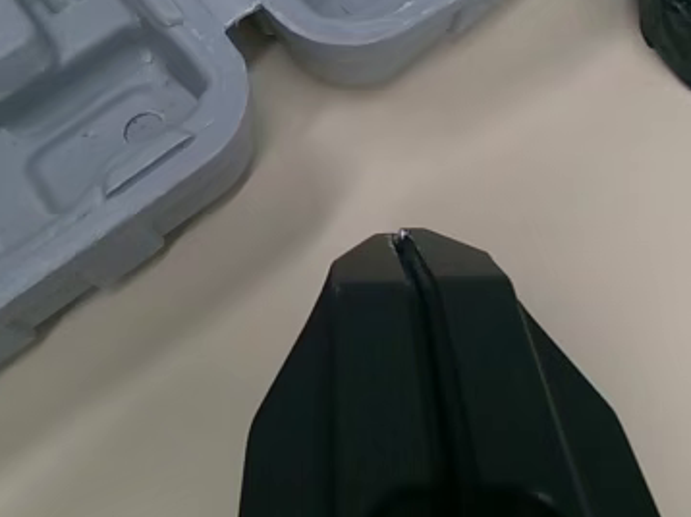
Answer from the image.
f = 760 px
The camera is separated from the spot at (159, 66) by 14.5 centimeters.
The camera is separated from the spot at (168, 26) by 12.6 centimeters.
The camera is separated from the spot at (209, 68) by 12.3 centimeters.
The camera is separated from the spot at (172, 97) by 14.3 centimeters.
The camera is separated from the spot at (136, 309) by 12.9 centimeters.
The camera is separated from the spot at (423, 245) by 9.0 centimeters.
